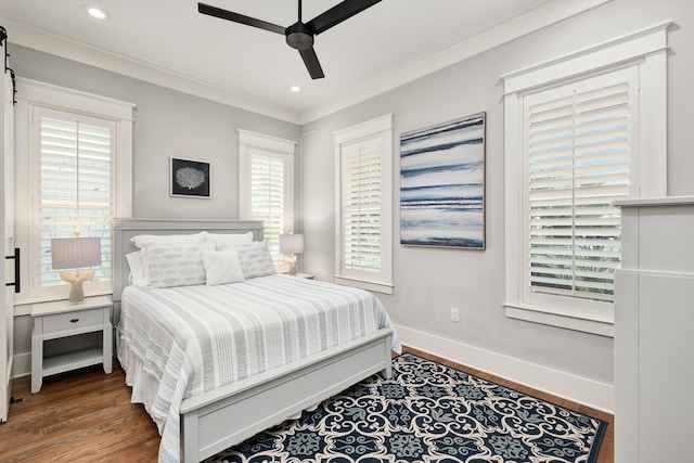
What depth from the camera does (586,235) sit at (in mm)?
2320

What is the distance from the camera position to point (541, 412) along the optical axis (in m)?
2.24

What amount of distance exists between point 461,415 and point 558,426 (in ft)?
1.91

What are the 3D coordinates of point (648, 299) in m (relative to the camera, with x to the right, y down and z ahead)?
(0.78, 0.18, 0.86)

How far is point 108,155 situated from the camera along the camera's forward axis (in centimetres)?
319

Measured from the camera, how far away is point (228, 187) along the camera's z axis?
408cm

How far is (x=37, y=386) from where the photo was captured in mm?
2471

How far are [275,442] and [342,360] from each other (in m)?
0.65

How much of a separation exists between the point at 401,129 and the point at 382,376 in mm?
2429

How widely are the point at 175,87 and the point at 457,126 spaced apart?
3002 mm

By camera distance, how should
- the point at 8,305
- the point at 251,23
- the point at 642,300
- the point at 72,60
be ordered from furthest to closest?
the point at 72,60 → the point at 8,305 → the point at 251,23 → the point at 642,300

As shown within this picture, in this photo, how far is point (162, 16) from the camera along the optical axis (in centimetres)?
263

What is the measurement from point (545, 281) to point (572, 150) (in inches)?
38.5

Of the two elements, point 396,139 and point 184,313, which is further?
point 396,139

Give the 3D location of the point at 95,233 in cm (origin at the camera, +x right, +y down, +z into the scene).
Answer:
(-235, 2, 311)

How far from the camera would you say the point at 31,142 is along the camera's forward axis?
9.13ft

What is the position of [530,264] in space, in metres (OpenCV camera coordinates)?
(1.45, 0.26, 2.62)

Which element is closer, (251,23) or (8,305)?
(251,23)

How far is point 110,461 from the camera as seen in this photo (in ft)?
5.82

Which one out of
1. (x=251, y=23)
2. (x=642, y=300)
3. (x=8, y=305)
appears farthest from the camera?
(x=8, y=305)

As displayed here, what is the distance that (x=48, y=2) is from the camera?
97.2 inches

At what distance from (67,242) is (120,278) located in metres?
0.64

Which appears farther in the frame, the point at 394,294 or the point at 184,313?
the point at 394,294
